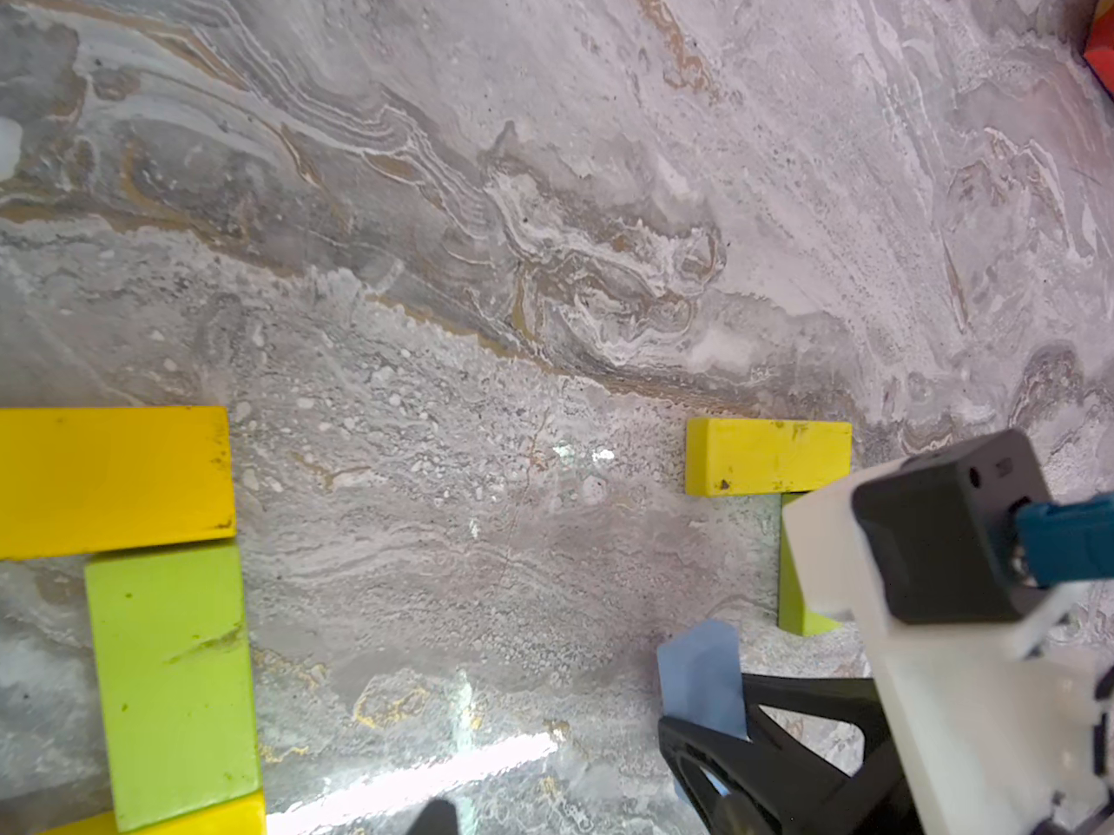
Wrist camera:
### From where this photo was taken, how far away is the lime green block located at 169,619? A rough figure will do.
5 in

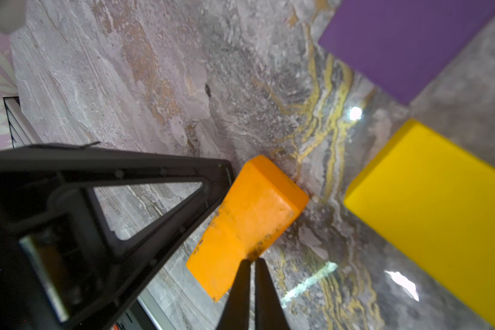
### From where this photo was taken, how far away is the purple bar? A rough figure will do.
2 in

